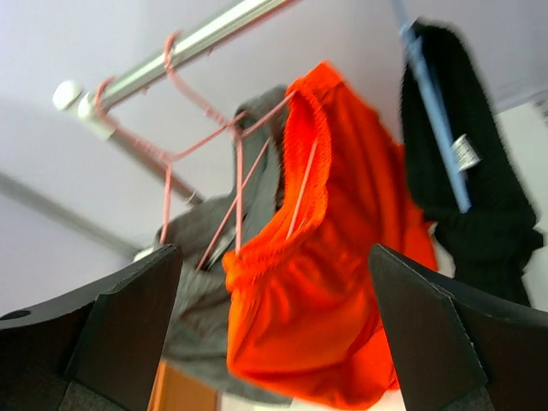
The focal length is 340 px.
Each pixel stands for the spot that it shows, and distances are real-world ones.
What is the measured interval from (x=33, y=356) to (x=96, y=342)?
0.021 meters

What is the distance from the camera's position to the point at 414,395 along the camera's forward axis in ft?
0.339

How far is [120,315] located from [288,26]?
21.51 inches

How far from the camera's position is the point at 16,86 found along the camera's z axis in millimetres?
609

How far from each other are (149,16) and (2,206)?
0.640 m

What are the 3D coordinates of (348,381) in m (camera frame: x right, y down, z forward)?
(0.096, 0.234, 0.451)

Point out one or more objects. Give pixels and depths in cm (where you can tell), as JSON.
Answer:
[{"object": "orange shorts", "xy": [325, 299], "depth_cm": 41.5}, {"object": "black shorts", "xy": [467, 188], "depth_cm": 31.1}, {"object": "grey shorts", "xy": [193, 282], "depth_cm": 37.8}, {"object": "blue hanger", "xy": [428, 86]}]

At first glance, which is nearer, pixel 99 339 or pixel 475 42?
pixel 99 339

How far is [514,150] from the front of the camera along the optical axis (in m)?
0.581

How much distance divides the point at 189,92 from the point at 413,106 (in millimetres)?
433

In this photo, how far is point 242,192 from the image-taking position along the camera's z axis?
0.479 m

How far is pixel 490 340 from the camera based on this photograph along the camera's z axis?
0.067 meters

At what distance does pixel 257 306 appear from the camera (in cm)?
31.5

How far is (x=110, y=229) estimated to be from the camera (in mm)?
1008

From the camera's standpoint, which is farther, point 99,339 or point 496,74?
point 496,74

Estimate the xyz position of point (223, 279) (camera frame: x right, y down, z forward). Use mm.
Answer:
(-62, 81, 387)

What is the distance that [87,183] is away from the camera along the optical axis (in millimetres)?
838

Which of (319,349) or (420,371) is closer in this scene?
(420,371)
